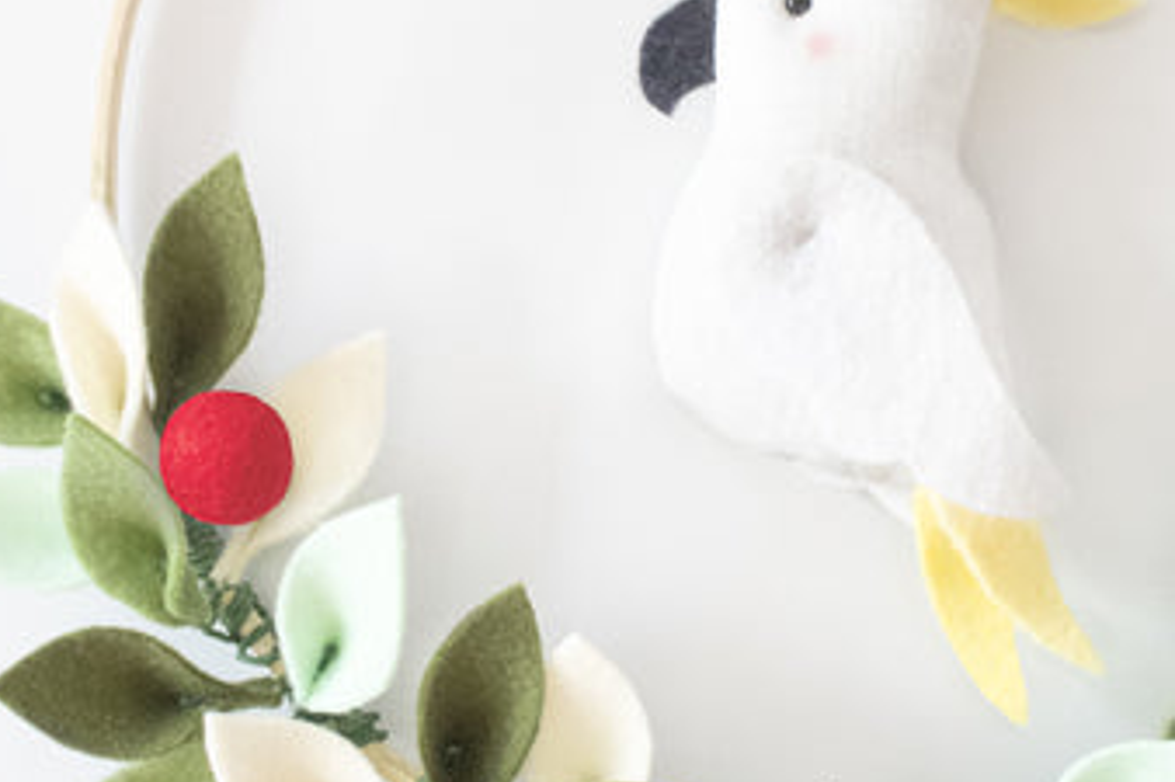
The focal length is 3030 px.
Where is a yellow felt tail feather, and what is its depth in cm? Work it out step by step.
Position in the image: (971, 616)
Endpoints: (916, 495), (1023, 721)
Span in the image = sqrt((1023 - 916)**2 + (721 - 495)**2) = 250 px
Physical span ~ 4.2 cm
Depth = focal length * physical span / span in the image = 3030 * 4.2 / 250 = 50.9 cm
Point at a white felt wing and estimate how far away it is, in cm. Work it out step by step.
Position in the image: (895, 349)
Endpoints: (797, 168), (999, 516)
Span in the image = sqrt((999 - 797)**2 + (516 - 168)**2) = 402 px
Physical span ~ 6.7 cm
Depth = focal length * physical span / span in the image = 3030 * 6.7 / 402 = 50.5 cm
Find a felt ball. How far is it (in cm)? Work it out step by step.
Position in the image: (227, 457)
Endpoints: (203, 394), (252, 523)
Span in the image = sqrt((252 - 203)**2 + (523 - 394)**2) = 138 px
Physical span ~ 2.3 cm
Depth = focal length * physical span / span in the image = 3030 * 2.3 / 138 = 50.5 cm
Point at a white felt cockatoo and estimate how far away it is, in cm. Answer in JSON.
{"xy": [874, 210], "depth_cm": 50.4}
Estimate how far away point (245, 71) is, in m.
0.54
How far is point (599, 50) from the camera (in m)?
0.54
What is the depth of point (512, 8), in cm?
53.8
